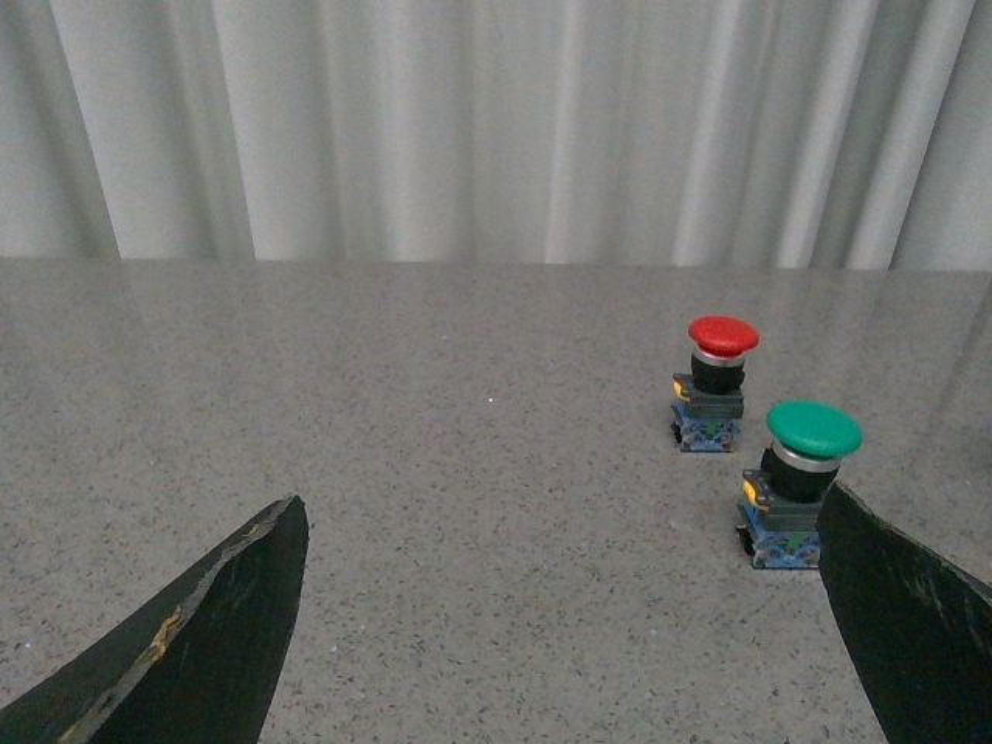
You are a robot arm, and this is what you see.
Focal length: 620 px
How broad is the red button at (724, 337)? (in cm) 3.7
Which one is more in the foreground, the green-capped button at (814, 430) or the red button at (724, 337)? green-capped button
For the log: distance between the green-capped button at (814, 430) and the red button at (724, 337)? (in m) 0.090
